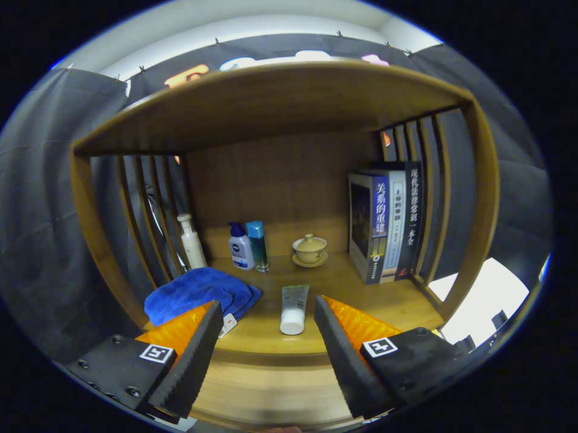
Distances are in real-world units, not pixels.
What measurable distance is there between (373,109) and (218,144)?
0.39m

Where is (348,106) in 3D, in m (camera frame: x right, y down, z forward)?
(0.103, -0.208, 0.266)

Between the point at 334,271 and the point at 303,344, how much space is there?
25.3 cm

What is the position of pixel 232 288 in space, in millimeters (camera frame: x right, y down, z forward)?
(-93, 140, 301)

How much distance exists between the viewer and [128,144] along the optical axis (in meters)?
0.24

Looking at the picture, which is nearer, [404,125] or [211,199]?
[404,125]

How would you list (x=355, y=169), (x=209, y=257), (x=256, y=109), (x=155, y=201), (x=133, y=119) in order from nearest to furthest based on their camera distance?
(x=133, y=119), (x=256, y=109), (x=155, y=201), (x=355, y=169), (x=209, y=257)

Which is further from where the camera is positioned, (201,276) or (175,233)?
(175,233)

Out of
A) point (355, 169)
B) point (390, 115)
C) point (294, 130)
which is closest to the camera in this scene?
point (390, 115)

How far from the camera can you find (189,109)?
7.89 inches

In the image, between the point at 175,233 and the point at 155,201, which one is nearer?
the point at 155,201

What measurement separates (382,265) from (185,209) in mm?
529

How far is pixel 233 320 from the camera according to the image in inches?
11.11

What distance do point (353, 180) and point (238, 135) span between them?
29.6cm

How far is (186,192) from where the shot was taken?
1.704 ft

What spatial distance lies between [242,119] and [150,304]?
421mm

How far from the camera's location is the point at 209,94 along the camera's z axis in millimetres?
173

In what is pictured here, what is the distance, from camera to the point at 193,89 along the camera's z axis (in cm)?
15.1

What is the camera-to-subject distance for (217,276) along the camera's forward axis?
14.47 inches

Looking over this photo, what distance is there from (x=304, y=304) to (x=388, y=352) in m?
0.29

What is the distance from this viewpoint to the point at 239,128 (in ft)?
1.17

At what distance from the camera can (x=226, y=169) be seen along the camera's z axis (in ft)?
1.74

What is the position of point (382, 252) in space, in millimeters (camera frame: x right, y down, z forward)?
(192, 81, 366)
